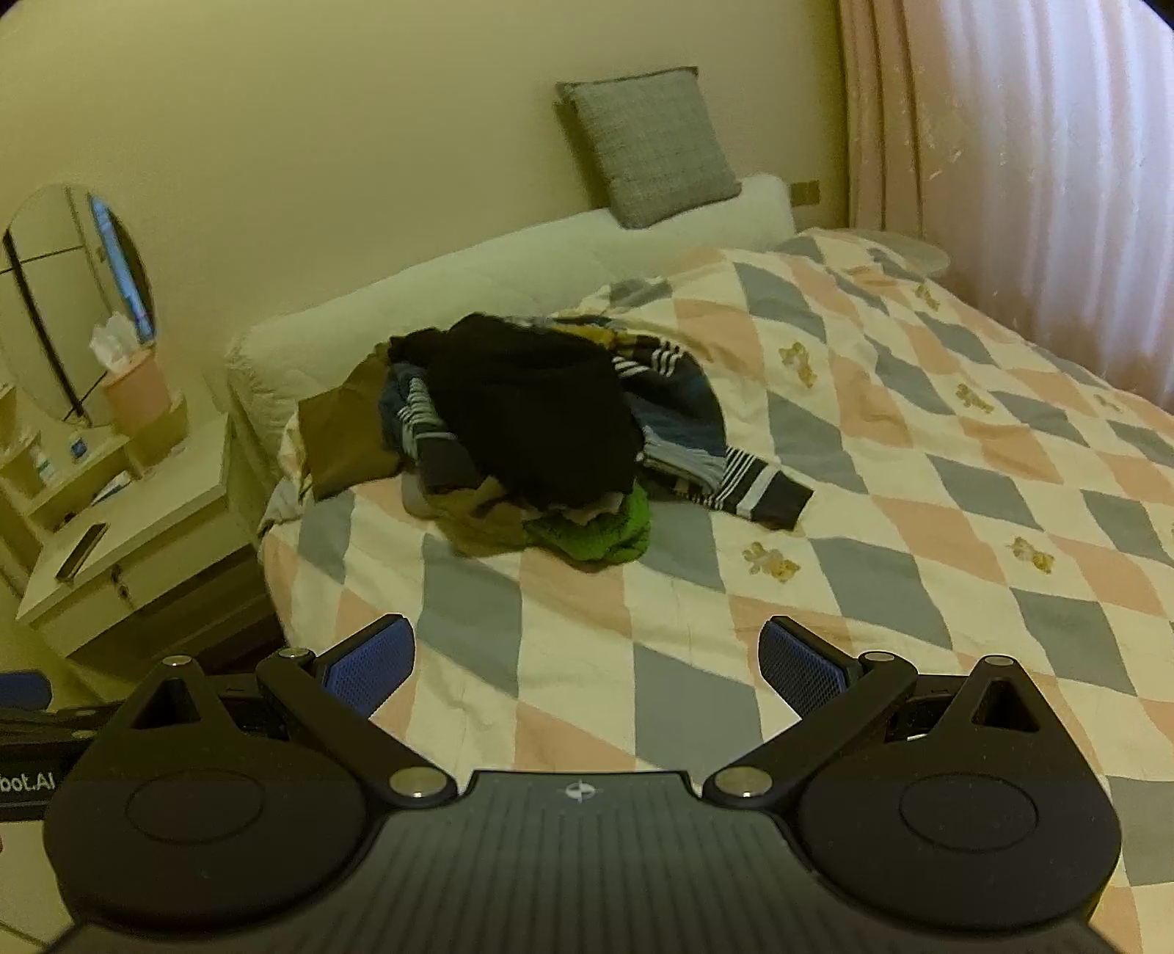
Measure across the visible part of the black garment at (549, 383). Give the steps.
Physical size ≈ 19.3 cm
Endpoints: (468, 450), (597, 345)
Apparent size = √((597 - 468)² + (450 - 345)²) = 166 px
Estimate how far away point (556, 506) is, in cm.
58.7
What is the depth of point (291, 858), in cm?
4.2
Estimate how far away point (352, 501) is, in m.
0.709
